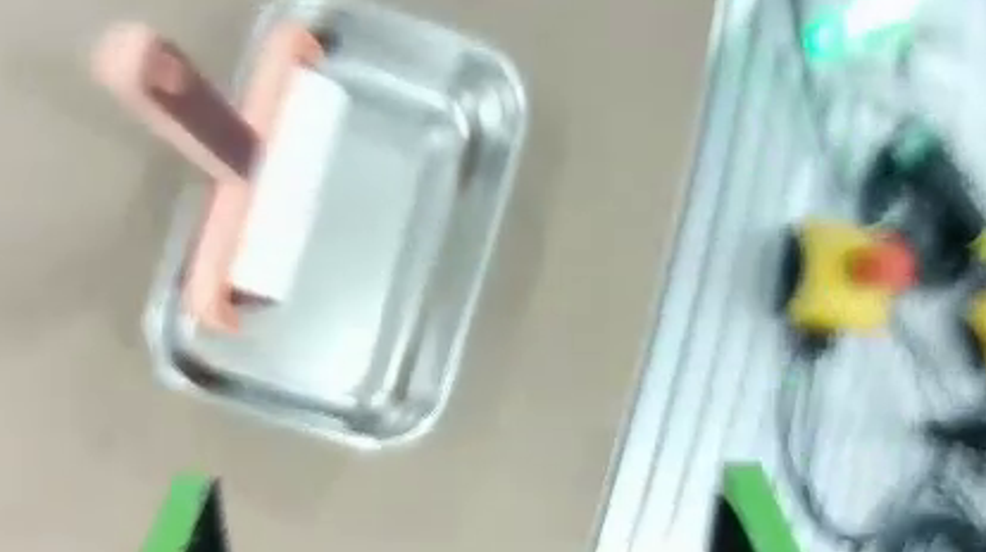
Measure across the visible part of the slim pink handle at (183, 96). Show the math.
Real span ≈ 2.4 cm
Edges: (153, 129), (204, 76)
Apparent span = sqrt((204 - 153)^2 + (129 - 76)^2) = 74 px
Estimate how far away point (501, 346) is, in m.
0.43
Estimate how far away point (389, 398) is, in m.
0.40
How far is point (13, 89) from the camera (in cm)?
36.9
